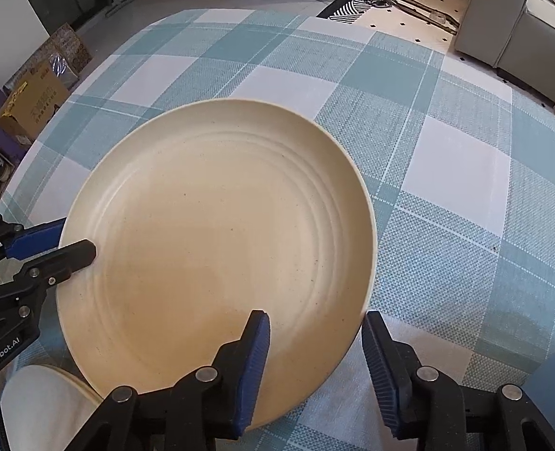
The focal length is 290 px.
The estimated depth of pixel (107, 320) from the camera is 149mm.
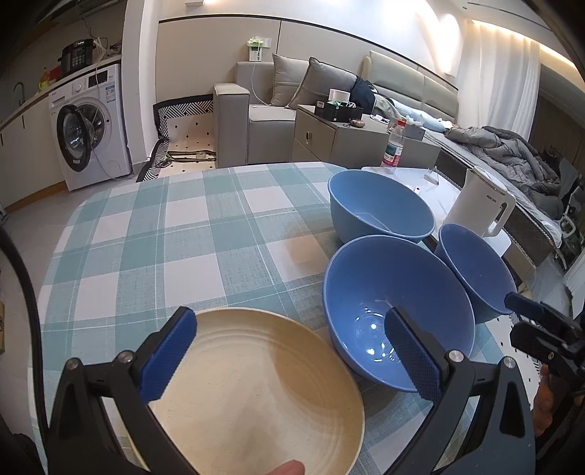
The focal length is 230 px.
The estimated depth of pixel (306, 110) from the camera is 934mm.
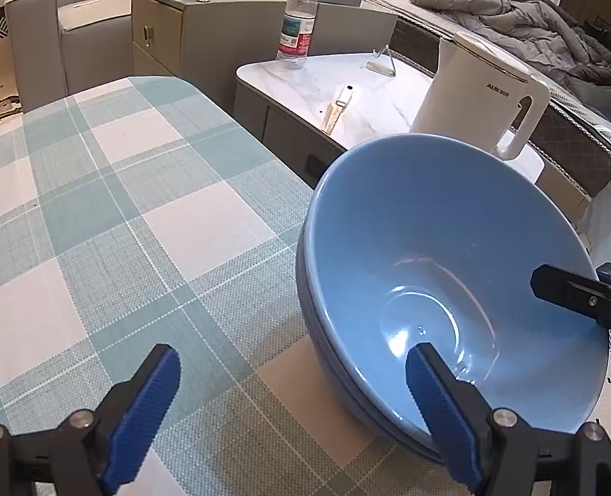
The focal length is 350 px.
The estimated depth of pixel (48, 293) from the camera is 181mm.
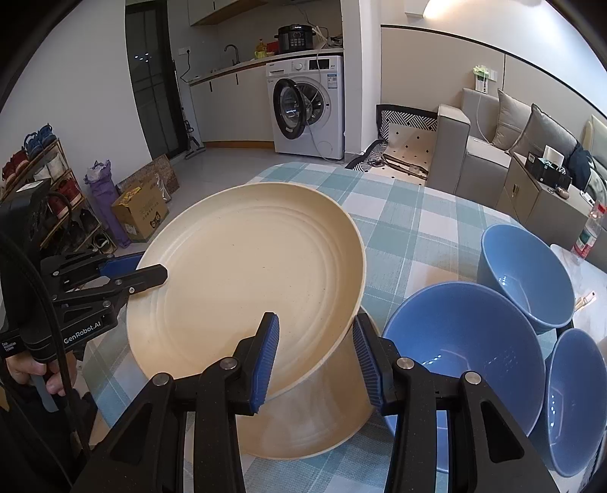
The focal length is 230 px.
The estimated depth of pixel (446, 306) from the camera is 192mm.
